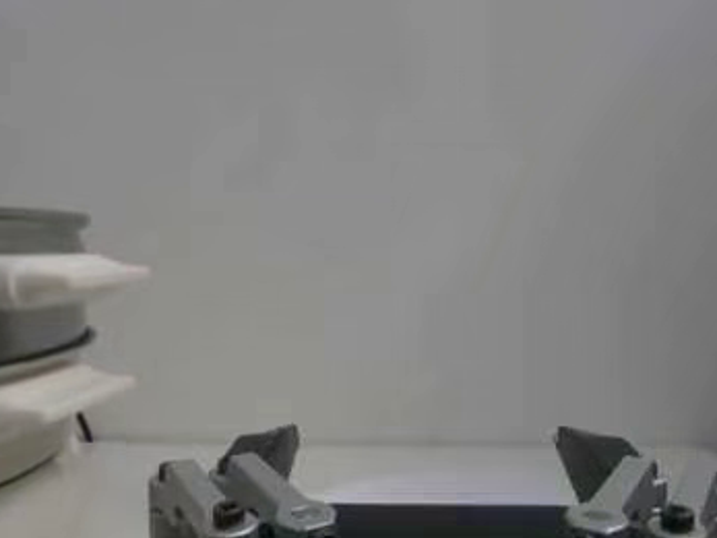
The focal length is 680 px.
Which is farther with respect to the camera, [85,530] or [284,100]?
[284,100]

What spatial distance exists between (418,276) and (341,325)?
9.2cm

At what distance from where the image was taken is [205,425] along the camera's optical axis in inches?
27.58

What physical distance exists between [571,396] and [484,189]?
8.95 inches

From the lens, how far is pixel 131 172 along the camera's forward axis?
0.697 meters

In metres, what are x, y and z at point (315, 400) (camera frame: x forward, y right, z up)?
(0.692, -0.043, -0.134)

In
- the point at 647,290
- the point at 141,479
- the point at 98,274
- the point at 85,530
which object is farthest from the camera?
the point at 647,290

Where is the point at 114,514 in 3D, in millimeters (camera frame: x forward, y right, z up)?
(524, -186, -187)

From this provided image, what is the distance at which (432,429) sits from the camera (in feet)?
2.243

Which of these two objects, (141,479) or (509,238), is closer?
(141,479)

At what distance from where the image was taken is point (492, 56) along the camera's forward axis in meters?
0.661

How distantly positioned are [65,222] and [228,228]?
1.080 ft

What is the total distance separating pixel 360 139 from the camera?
67.5cm

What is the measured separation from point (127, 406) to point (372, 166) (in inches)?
13.84

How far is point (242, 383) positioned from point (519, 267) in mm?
304

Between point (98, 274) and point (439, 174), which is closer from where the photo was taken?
point (98, 274)

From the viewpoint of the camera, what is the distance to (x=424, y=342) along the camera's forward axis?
682 mm

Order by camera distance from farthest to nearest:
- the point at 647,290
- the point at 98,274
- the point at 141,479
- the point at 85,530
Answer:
the point at 647,290 → the point at 141,479 → the point at 85,530 → the point at 98,274

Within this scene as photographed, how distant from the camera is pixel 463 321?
0.678 metres

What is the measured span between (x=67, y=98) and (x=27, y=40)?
69mm

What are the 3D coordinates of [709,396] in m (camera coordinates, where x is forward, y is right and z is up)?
(0.667, 0.359, -0.130)

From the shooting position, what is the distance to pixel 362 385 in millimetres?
688

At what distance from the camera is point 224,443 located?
2.267 ft
